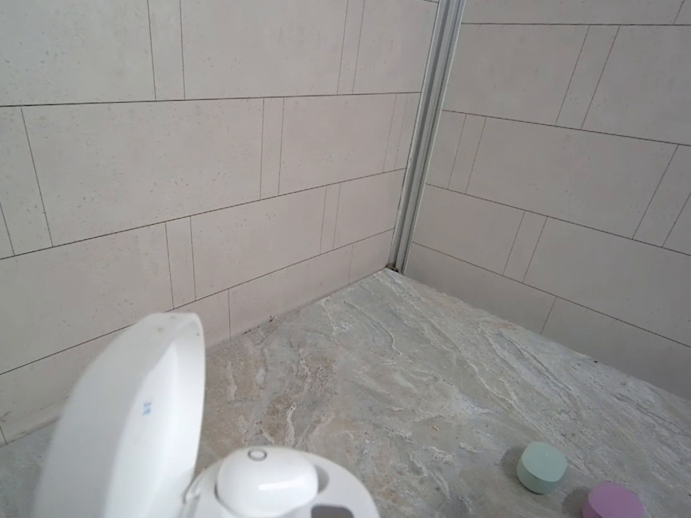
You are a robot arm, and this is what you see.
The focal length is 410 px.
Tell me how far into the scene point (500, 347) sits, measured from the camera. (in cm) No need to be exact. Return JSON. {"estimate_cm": 72}
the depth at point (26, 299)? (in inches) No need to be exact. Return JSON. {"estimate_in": 16}
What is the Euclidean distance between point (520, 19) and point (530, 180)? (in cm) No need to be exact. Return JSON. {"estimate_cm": 24}
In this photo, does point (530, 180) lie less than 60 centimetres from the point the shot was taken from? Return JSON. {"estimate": false}
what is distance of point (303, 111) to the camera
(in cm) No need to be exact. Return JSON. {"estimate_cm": 63}
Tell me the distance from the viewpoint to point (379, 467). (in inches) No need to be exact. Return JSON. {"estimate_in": 18}
